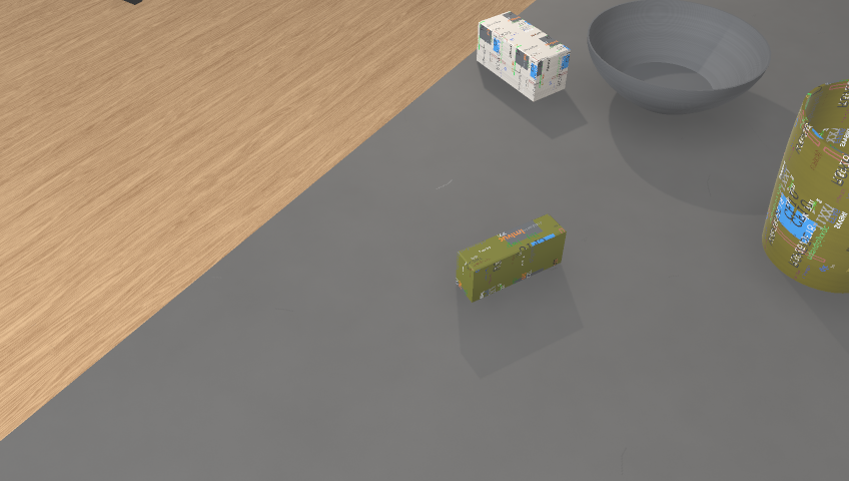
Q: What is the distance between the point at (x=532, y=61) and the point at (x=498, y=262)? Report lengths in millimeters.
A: 229
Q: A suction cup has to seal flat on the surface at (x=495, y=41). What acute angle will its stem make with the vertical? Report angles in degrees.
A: 90
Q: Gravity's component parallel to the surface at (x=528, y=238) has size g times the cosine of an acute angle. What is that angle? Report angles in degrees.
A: 90
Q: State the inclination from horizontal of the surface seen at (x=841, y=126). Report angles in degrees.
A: 86
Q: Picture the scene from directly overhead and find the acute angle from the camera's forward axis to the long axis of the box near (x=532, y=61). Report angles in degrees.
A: 34
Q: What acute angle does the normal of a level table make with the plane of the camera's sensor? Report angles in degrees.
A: 45
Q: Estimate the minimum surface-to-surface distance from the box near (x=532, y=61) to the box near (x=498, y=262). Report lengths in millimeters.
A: 175
